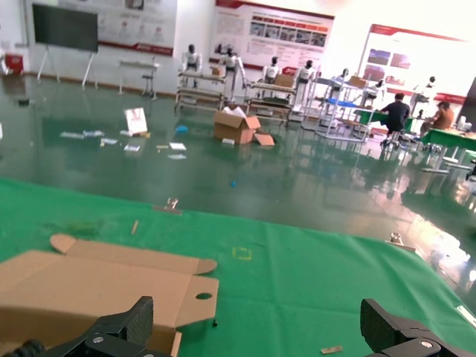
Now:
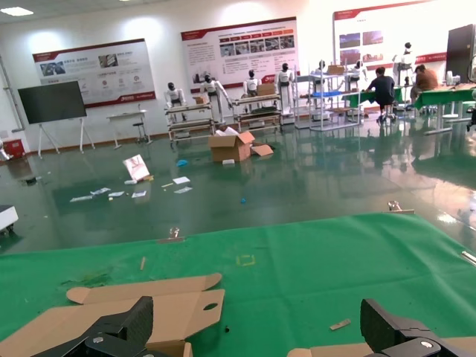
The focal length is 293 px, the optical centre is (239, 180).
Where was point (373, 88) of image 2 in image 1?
[387, 111]
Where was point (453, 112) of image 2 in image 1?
[453, 157]
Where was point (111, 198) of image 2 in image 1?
[102, 143]
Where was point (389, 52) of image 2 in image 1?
[412, 80]
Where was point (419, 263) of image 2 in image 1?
[415, 305]
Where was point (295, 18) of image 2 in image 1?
[333, 18]
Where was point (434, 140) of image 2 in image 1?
[429, 178]
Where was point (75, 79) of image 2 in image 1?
[95, 12]
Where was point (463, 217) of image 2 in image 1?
[434, 258]
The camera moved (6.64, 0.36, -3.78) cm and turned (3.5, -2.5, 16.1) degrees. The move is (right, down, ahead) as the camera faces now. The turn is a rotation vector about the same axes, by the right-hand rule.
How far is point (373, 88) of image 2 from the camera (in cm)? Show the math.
In image 1: (387, 111)
Lens distortion: small
With the camera's turn undone = (387, 111) rotated by (-3.5, 2.5, -16.1) degrees = (378, 88)
Parallax in x = 378 - 373 = 5 px, too small to triangulate
Estimated depth ~ 517.6 cm
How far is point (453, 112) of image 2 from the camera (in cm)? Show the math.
In image 1: (453, 157)
Lens distortion: small
With the camera's turn undone = (453, 157) rotated by (-3.5, 2.5, -16.1) degrees = (458, 113)
Parallax in x = 458 - 453 = 5 px, too small to triangulate
Estimated depth ~ 499.4 cm
